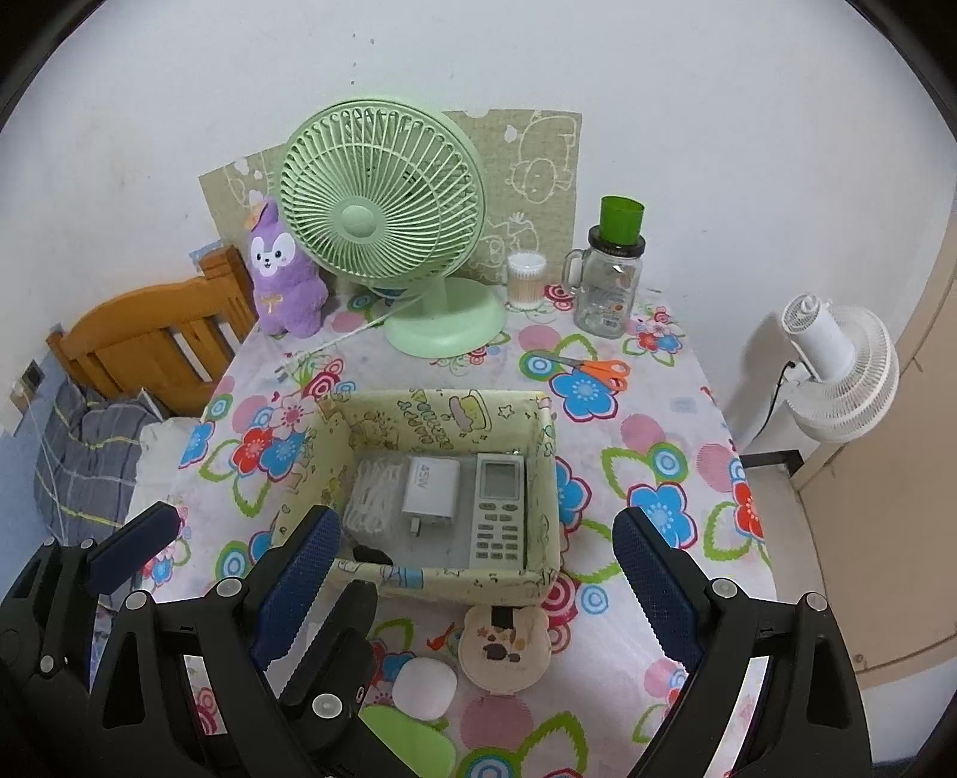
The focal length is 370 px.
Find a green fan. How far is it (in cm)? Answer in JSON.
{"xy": [380, 182], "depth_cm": 25.5}
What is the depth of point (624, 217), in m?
0.348
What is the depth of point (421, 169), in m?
0.247
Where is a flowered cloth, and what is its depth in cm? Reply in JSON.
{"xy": [652, 447], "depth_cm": 36.3}
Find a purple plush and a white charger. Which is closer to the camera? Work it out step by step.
Purple plush: at (290, 292), depth ≈ 46.9 cm
White charger: at (430, 490), depth ≈ 31.3 cm
Depths: 31.3 < 46.9
Closer: white charger
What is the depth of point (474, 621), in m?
0.263
